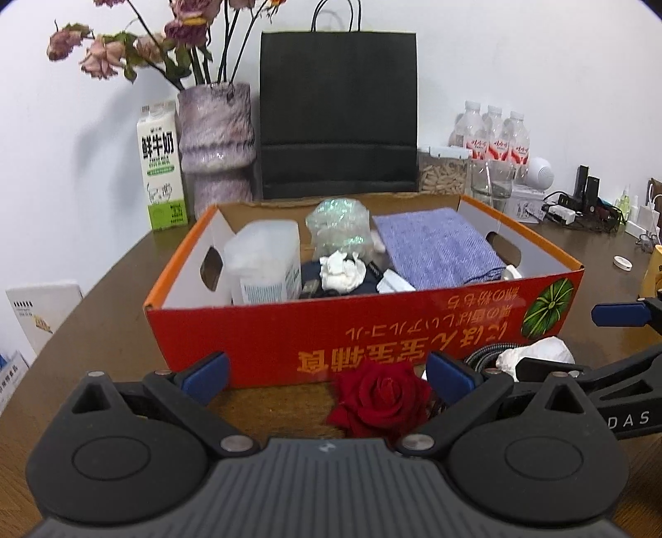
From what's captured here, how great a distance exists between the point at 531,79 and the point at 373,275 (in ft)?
2.221

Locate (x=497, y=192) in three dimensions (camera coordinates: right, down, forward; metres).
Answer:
(0.312, -0.157, 0.496)

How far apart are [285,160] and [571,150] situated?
0.746m

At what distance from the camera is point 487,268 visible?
230mm

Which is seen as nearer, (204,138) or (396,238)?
(396,238)

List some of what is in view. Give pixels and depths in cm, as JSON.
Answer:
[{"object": "red rose", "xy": [378, 399], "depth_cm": 15.3}]

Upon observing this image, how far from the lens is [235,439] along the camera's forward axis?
60mm

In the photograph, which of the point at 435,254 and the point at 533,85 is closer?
the point at 435,254

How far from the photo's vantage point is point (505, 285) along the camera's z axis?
18.0 centimetres

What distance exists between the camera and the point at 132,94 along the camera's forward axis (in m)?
0.462

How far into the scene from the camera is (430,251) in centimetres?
26.9

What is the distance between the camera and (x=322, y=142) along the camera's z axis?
1.510ft

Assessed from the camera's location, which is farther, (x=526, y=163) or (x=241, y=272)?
(x=526, y=163)

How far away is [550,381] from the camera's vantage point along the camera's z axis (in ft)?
0.252

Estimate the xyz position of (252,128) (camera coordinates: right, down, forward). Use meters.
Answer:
(-0.131, -0.255, 0.476)

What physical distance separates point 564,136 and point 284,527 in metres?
0.913

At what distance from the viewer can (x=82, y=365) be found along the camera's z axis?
0.662 feet

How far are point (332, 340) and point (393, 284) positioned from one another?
0.251ft
